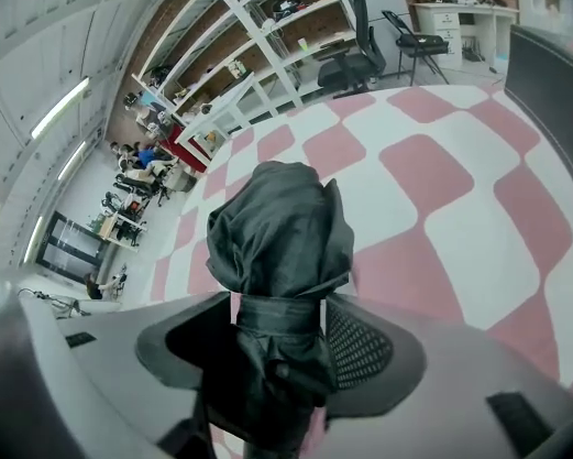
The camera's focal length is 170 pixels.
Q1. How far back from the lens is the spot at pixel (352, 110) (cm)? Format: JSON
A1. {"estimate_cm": 20.7}

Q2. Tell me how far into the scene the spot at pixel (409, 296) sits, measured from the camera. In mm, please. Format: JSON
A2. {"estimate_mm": 104}

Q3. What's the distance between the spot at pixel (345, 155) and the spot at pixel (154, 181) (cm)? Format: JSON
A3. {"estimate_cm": 401.3}

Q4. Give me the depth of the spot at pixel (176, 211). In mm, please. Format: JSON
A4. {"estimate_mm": 2719}

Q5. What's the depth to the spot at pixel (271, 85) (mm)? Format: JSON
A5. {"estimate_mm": 2242}

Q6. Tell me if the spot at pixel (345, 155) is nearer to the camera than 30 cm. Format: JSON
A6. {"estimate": true}

